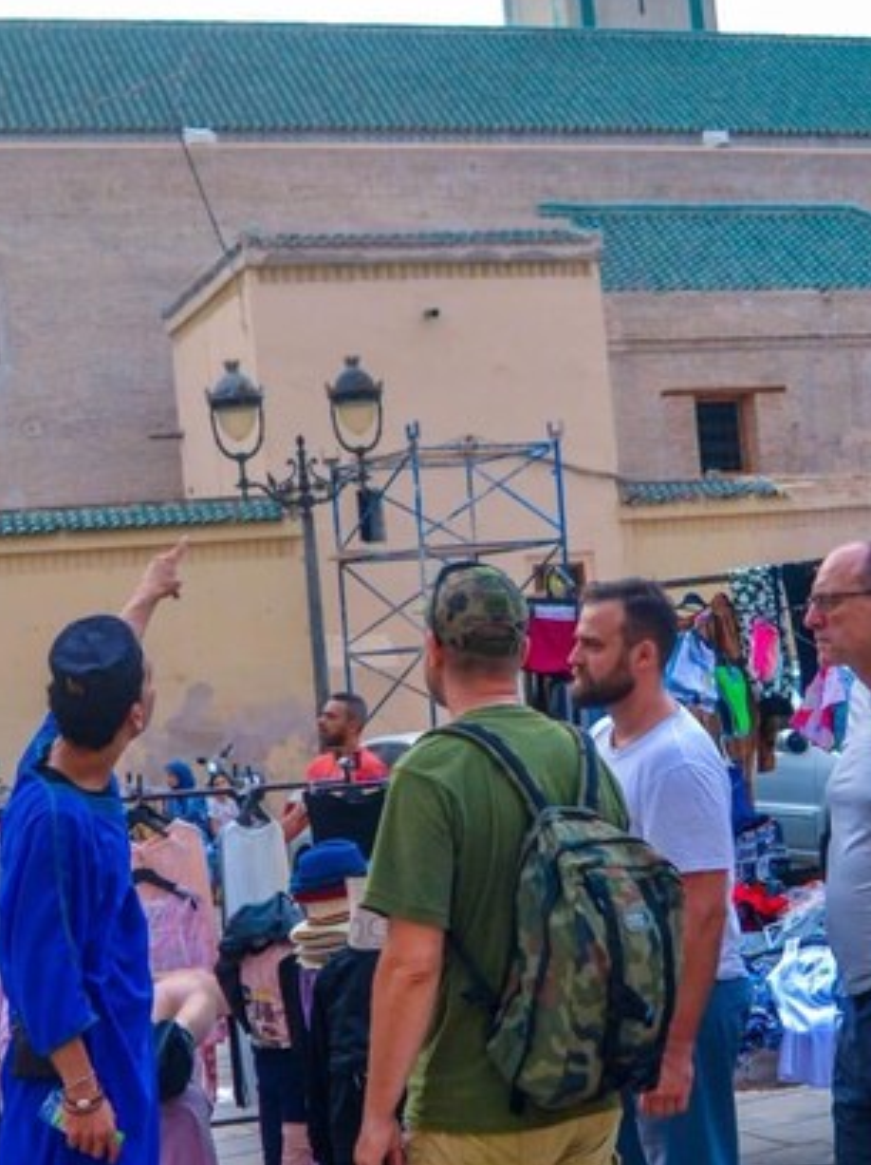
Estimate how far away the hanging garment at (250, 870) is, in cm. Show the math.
Endpoints: (230, 820), (230, 919)
Physical size ~ 38.0 cm
Apparent size = 919 - 820 = 99 px
Focal length ~ 2080 px
Depth = focal length * physical size / apparent size = 2080 * 38.0 / 99 = 798.4 cm
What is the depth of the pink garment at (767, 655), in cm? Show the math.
Endpoints: (765, 617), (765, 685)
Physical size ~ 28.2 cm
Apparent size = 685 - 617 = 68 px
Depth = focal length * physical size / apparent size = 2080 * 28.2 / 68 = 862.6 cm
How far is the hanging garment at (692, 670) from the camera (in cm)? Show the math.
Endpoints: (689, 629), (695, 709)
Physical size ~ 31.6 cm
Apparent size = sqrt((695 - 689)**2 + (709 - 629)**2) = 80 px
Depth = focal length * physical size / apparent size = 2080 * 31.6 / 80 = 821.6 cm
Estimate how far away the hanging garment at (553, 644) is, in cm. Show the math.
Endpoints: (554, 602), (547, 676)
Physical size ~ 28.9 cm
Apparent size = sqrt((554 - 547)**2 + (676 - 602)**2) = 74 px
Depth = focal length * physical size / apparent size = 2080 * 28.9 / 74 = 812.3 cm
